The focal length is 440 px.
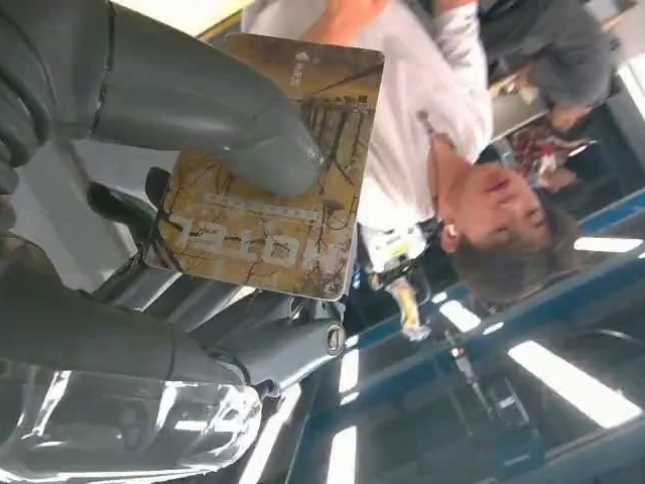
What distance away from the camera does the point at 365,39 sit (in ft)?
2.527

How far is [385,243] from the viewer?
6.993 ft

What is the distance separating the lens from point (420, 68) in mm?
789

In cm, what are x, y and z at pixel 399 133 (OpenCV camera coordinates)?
(13.4, -18.9, 76.6)

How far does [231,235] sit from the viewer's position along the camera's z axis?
0.118 meters

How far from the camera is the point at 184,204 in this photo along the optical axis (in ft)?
0.396

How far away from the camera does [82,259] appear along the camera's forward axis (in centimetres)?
127.1

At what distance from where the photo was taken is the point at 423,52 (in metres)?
0.802

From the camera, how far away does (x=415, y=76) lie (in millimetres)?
782

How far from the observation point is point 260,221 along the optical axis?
0.117 metres

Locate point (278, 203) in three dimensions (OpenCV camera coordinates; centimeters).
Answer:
(-1.2, -1.0, 11.8)

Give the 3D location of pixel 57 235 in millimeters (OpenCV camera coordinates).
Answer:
(-768, -19, 1239)
